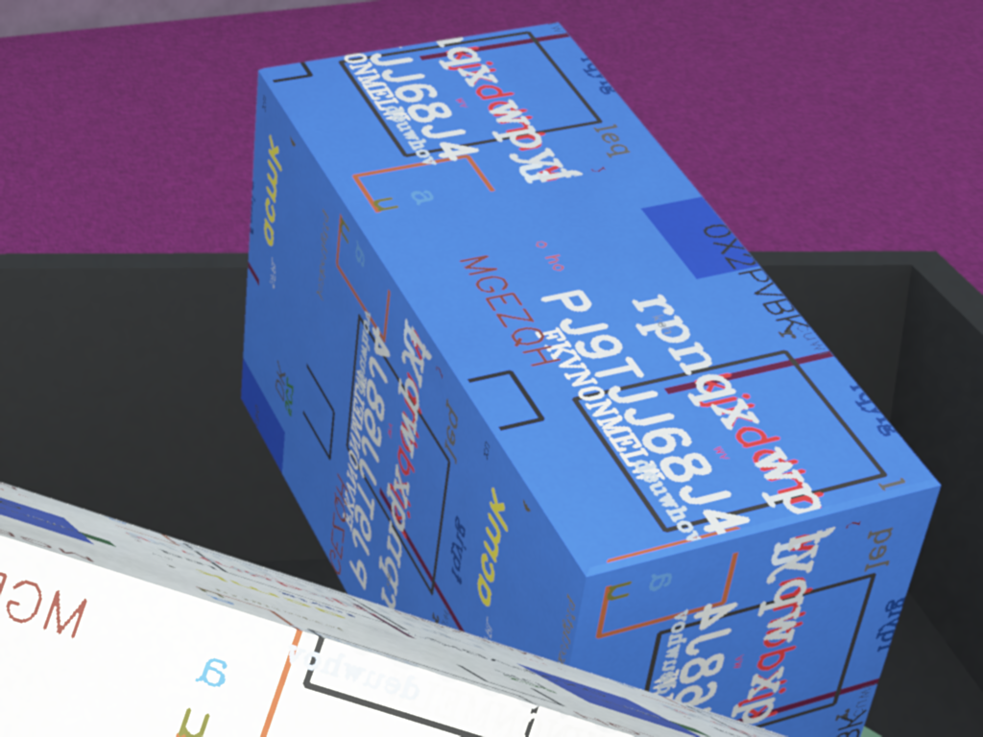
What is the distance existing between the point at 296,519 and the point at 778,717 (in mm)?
201

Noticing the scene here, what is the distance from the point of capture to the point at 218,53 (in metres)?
4.051

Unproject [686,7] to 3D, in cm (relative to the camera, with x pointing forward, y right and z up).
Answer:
(459.3, 38.3, 70.8)

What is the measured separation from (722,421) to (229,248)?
2827mm

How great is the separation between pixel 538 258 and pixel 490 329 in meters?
0.020

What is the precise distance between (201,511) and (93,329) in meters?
0.051

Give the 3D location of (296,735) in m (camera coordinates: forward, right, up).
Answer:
(0.212, -0.018, -0.033)

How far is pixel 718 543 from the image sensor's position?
0.323m

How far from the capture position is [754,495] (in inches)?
12.99

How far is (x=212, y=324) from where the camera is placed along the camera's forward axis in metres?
0.515

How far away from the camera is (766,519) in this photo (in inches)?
12.85

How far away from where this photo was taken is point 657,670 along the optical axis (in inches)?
13.25

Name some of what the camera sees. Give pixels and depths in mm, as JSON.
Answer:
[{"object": "box", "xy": [563, 388], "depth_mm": 343}]

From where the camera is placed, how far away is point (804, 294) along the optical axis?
0.540m

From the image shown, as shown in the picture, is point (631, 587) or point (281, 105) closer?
point (631, 587)

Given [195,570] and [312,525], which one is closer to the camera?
[195,570]

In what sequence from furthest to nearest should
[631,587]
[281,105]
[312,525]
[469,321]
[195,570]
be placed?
[312,525] > [281,105] > [469,321] > [631,587] > [195,570]

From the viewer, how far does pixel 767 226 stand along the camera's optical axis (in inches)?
132.54
